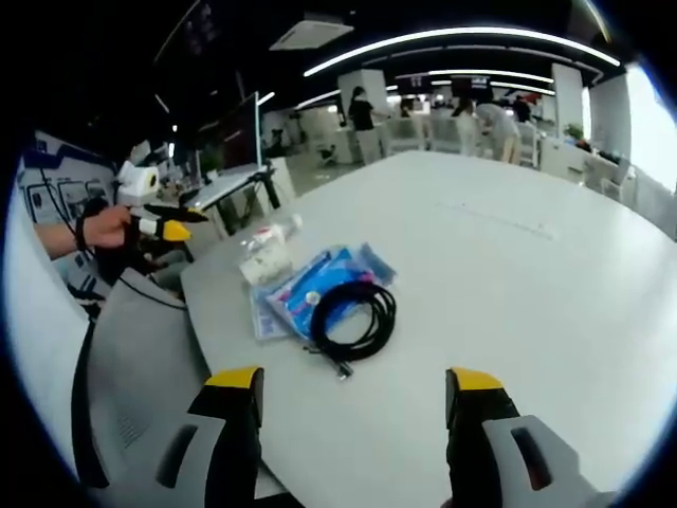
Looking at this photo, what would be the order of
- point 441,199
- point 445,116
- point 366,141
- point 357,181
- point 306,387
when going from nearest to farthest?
point 306,387, point 441,199, point 357,181, point 445,116, point 366,141

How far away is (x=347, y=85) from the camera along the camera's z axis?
346.7cm

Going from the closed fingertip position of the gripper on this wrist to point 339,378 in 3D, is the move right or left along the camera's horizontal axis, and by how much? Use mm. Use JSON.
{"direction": "left", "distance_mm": 22}

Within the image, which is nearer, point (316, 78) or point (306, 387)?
point (306, 387)

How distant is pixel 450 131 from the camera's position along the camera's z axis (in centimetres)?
214.9

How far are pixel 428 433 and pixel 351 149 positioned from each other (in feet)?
14.04

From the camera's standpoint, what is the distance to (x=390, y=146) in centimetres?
262.0

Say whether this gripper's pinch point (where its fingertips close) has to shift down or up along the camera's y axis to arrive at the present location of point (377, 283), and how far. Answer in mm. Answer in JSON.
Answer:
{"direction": "up", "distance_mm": 29}

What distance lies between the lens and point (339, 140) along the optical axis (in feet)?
12.44

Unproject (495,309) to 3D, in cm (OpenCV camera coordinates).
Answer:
(19.1, 6.0, 24.3)

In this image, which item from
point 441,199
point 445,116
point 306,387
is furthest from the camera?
point 445,116

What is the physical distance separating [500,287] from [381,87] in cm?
442.4

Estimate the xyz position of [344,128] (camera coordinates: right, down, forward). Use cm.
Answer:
(-8.6, -249.1, 359.3)

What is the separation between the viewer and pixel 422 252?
0.37 metres

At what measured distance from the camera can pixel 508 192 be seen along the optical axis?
0.51m

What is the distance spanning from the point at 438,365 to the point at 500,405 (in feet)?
0.53

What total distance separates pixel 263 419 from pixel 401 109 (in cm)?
309.8

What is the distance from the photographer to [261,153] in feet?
1.79

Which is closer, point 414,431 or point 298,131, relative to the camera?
point 414,431

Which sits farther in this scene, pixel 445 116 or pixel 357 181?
pixel 445 116

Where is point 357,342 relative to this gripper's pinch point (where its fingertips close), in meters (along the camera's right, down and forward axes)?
(-0.002, 0.032, 0.110)

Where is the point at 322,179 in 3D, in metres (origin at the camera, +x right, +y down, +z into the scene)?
(-0.445, -1.400, 3.518)

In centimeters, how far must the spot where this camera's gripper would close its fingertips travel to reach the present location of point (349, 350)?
11.2

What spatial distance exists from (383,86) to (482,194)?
411.4 cm

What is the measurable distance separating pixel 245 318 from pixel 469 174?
783mm

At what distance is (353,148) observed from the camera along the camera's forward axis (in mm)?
3758

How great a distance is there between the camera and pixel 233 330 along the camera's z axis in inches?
12.02
